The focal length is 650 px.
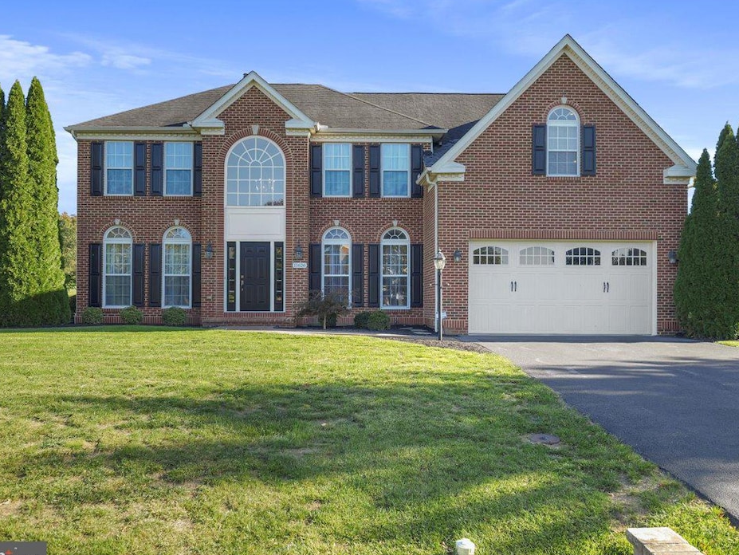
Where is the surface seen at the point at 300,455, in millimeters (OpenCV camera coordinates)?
(-600, 1536, 5599)

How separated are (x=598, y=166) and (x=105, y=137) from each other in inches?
552

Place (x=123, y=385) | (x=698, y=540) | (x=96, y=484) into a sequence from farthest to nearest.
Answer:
(x=123, y=385), (x=96, y=484), (x=698, y=540)

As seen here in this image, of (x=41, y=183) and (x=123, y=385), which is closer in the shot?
(x=123, y=385)

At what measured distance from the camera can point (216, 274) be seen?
1836 cm

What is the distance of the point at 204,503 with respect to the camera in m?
4.58

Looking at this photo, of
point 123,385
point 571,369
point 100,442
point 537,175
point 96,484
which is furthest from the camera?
point 537,175

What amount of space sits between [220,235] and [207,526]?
581 inches

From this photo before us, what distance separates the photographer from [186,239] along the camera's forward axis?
1929 centimetres

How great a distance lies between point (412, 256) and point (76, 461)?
47.3 ft

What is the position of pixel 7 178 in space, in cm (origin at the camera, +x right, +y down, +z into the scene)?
(-1015, -278, 1790)

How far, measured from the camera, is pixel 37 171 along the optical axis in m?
18.4

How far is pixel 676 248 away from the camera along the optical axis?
16712mm

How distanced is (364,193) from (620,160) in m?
7.07

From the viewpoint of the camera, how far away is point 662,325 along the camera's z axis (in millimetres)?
16687

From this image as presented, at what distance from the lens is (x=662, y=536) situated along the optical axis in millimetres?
3667

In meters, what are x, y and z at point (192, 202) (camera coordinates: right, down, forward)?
(-5.29, -2.23, 19.22)

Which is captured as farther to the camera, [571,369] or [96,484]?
[571,369]

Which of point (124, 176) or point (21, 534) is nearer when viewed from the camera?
point (21, 534)

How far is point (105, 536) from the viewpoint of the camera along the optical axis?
414 centimetres

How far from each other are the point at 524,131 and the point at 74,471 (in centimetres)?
1429

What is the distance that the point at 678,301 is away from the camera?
16339 mm

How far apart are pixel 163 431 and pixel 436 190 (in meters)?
11.8
